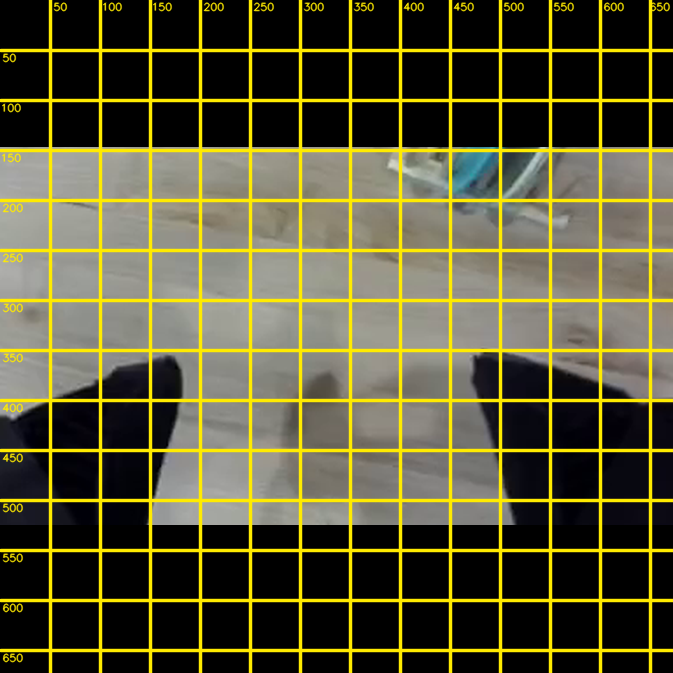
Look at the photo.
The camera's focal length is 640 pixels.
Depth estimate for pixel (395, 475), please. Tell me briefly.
429 mm, roughly.
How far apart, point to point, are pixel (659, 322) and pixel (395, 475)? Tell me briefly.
Close to 206 mm.
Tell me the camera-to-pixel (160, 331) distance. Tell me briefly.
Pixel (160, 331) sits about 442 mm away.
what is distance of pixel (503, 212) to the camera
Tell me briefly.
It's roughly 446 mm from the lens.
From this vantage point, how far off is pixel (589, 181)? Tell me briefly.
Roughly 448 mm.
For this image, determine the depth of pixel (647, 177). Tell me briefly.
Approximately 447 mm.
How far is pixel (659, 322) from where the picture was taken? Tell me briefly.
436 mm from the camera.
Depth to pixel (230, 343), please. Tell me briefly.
Looks like 440 mm.
